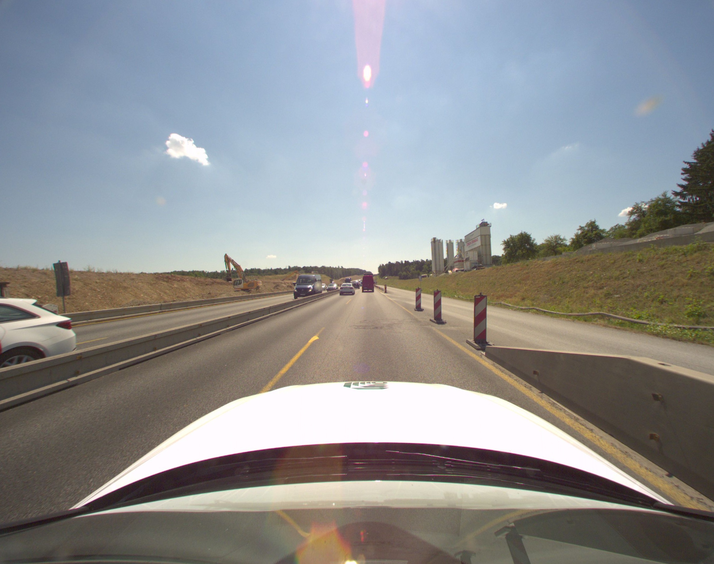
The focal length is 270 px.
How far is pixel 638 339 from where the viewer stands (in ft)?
22.7

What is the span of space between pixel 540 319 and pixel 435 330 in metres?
5.41

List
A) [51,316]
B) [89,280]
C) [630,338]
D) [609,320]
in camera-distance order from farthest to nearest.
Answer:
[89,280]
[609,320]
[630,338]
[51,316]

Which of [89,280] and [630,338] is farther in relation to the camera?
[89,280]

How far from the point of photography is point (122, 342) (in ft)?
16.3

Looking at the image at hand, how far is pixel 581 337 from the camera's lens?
286 inches

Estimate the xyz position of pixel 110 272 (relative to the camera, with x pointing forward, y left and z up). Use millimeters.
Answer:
(45142, 42470, 1292)

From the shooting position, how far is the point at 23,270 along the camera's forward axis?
110 feet

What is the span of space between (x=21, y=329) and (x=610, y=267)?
23650 mm

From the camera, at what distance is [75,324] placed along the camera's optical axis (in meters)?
4.72

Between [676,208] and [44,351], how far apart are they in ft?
273

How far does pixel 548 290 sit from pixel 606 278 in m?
3.45

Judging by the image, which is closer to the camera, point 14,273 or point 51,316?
point 51,316

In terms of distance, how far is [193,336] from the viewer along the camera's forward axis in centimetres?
706

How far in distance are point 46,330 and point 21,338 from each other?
12.9 inches

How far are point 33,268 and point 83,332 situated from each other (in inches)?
1946

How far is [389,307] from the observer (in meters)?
16.5

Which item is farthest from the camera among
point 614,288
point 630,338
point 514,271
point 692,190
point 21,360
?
point 692,190

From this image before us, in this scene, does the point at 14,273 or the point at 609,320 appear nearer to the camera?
the point at 609,320

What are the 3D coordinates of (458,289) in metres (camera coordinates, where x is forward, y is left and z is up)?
(34.58, -12.53, -1.17)

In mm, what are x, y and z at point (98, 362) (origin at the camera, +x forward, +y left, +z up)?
(4559, 4500, -1383)

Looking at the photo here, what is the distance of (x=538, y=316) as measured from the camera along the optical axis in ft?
38.1

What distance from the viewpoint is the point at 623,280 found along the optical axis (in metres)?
14.3
